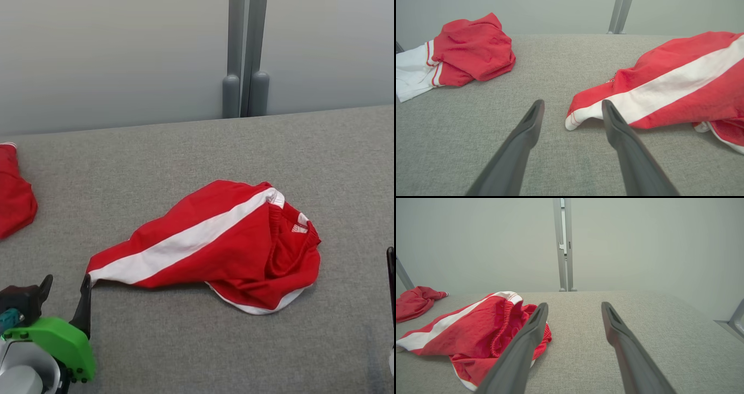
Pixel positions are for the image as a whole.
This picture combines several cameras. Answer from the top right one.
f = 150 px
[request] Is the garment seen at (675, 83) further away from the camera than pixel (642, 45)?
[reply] No.
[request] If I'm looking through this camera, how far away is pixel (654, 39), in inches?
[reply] 14.7
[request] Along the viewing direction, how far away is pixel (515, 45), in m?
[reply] 0.307
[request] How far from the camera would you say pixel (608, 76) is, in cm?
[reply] 24.2
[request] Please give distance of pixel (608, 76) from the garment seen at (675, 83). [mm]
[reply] 99
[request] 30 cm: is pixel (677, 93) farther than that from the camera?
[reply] No.
